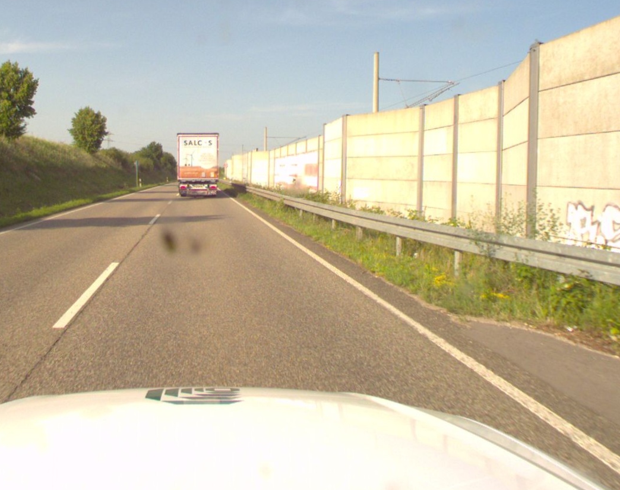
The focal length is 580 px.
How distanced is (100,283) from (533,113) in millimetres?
10281

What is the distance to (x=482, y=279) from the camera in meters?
7.95

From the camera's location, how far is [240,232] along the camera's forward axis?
49.1ft

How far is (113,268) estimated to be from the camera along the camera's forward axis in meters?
8.86

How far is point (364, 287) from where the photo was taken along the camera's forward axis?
8080 millimetres

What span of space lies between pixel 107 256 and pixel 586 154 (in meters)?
9.16

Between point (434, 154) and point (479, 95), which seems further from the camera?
point (434, 154)

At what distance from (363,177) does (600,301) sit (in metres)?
21.5

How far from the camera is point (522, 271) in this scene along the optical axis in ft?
23.9

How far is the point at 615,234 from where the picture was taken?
11498mm

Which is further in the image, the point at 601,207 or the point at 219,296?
the point at 601,207

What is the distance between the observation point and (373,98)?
1202 inches

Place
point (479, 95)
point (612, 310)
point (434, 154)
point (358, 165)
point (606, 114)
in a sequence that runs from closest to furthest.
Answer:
point (612, 310)
point (606, 114)
point (479, 95)
point (434, 154)
point (358, 165)

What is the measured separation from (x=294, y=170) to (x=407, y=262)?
44872mm

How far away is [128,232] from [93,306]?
8.30m

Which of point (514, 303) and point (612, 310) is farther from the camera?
point (514, 303)

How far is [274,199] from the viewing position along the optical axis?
79.3 feet

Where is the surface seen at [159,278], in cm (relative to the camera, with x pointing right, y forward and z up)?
(-221, 816, -48)

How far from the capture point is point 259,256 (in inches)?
417

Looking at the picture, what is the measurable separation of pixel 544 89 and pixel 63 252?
34.5 feet

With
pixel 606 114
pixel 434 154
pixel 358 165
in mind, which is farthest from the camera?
pixel 358 165

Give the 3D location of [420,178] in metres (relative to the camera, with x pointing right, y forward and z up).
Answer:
(4.19, 24.77, 2.76)

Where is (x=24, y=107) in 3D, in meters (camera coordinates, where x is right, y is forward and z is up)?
(-20.61, 37.52, 9.63)
